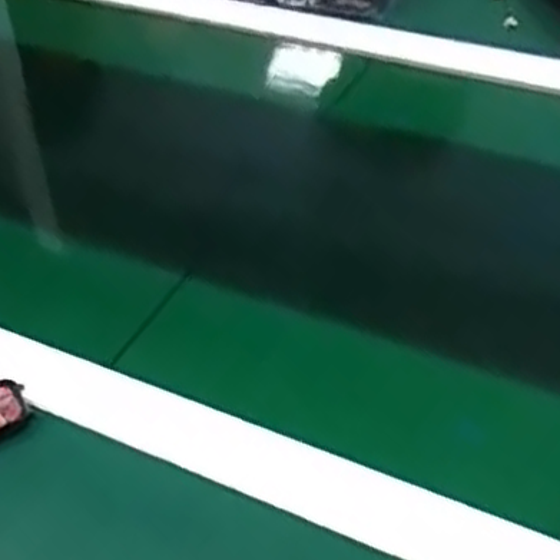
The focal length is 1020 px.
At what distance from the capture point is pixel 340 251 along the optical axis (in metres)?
1.513

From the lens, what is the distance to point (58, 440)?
0.584 meters

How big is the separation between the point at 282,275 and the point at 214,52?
422 millimetres

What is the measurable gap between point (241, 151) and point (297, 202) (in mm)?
158

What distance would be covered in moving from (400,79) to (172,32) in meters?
0.310

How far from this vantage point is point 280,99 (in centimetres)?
136.0

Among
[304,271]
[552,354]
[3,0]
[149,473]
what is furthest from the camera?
[304,271]

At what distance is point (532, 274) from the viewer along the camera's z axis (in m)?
1.356

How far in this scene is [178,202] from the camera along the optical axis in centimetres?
143.8

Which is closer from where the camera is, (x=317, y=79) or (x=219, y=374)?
(x=219, y=374)

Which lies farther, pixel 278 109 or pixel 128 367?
pixel 278 109

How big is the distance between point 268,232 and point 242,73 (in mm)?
301

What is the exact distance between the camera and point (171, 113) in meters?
1.311

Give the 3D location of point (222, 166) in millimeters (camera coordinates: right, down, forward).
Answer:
(-80, -158, 1411)

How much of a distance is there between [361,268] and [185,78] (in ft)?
1.296

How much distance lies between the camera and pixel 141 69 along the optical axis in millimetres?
1236

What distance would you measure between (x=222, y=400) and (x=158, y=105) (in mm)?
730

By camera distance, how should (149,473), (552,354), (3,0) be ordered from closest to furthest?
(149,473) → (3,0) → (552,354)

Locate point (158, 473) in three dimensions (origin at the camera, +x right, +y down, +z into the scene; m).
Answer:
(-0.069, 0.110, 0.582)

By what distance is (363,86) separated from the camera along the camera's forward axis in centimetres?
134.9

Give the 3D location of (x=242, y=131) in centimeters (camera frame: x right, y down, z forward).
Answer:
(-5.1, -20.2, 137.3)

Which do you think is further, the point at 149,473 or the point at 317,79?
the point at 317,79

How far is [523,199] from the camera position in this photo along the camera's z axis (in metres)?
1.330
